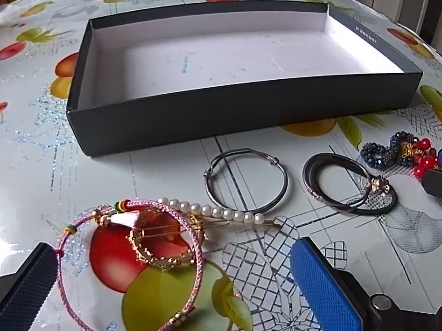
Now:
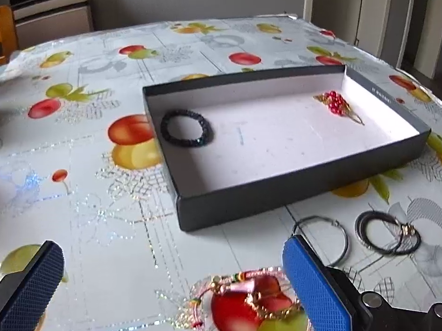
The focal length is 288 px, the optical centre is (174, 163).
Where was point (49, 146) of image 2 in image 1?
[1, 83]
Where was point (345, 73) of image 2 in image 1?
[327, 13]
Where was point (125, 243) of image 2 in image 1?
[32, 166]
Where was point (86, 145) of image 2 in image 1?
[32, 79]
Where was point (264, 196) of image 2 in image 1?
[178, 118]
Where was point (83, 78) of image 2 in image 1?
[54, 22]
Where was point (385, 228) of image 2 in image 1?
[348, 178]
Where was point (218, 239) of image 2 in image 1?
[122, 166]
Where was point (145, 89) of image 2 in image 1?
[92, 21]
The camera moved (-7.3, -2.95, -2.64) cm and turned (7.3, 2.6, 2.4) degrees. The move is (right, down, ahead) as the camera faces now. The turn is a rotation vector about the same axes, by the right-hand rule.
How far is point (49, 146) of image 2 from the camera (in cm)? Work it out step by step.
Match in image 1: (1, 83)
Lens distortion: too large to triangulate
Depth by eye: about 30.6 cm
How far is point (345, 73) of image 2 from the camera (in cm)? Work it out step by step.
Match in image 1: (327, 13)
Lens distortion: too large to triangulate
Depth by eye: about 34.7 cm
